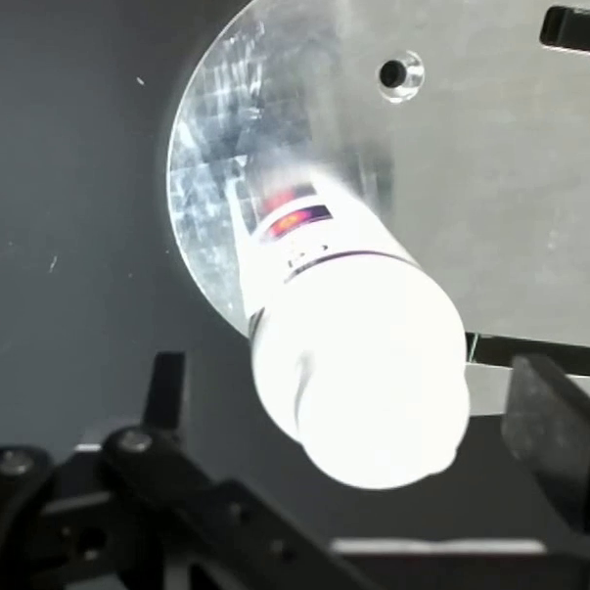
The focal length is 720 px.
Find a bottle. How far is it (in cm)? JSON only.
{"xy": [366, 361], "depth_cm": 16.5}
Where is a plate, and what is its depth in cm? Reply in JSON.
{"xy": [521, 193], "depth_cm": 24.6}
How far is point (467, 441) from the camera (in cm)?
30.1
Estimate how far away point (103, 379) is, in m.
0.290
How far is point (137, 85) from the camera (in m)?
0.251
